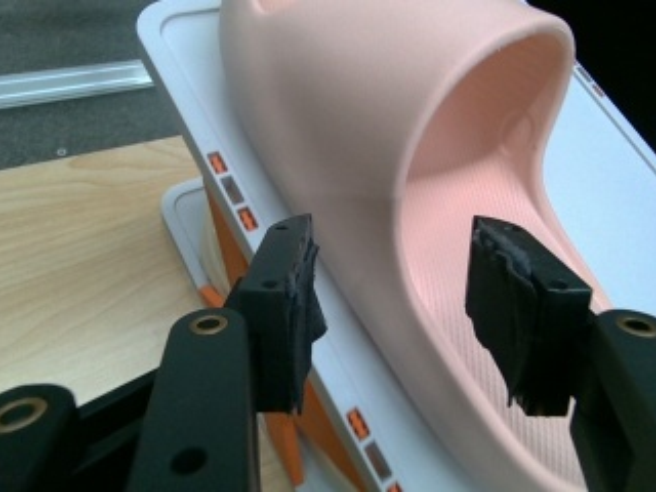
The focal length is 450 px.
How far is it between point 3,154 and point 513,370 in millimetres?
1204

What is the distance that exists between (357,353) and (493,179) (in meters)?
0.103

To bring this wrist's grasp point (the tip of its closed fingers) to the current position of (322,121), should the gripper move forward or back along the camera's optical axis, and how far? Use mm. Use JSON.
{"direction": "forward", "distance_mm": 37}

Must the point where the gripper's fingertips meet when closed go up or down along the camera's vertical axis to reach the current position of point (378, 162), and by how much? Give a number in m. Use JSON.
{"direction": "up", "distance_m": 0.027}

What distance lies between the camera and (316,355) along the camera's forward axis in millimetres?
153

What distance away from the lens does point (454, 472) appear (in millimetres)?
150

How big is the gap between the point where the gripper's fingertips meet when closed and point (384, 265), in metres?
0.029

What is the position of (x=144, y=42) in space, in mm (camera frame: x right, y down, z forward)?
(-78, -87, 192)

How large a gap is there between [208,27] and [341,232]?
0.405 feet

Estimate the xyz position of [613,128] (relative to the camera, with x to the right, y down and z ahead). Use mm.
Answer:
(170, -70, 254)

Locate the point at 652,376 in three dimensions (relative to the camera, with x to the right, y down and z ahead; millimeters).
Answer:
(45, 18, 59)

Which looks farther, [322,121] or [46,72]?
[46,72]

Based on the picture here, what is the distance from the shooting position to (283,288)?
0.252ft

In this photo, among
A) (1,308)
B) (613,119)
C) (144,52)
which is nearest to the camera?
(144,52)

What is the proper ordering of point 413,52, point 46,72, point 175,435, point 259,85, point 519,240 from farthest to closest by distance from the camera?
1. point 46,72
2. point 259,85
3. point 413,52
4. point 519,240
5. point 175,435

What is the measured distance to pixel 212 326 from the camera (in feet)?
0.246

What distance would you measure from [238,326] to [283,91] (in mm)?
109

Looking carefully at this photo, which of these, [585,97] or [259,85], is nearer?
[259,85]

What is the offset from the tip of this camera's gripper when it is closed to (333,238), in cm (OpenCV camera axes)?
(-1.3, -0.5, 4.8)

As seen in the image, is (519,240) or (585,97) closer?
(519,240)

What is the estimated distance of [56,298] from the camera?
0.984 feet

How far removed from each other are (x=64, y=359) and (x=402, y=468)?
23.6cm

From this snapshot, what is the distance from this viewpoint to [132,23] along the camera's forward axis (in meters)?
1.240

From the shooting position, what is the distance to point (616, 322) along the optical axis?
0.070 m

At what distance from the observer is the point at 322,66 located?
0.482 feet

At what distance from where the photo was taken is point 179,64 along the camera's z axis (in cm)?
19.2

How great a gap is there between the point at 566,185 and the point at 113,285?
0.291 metres
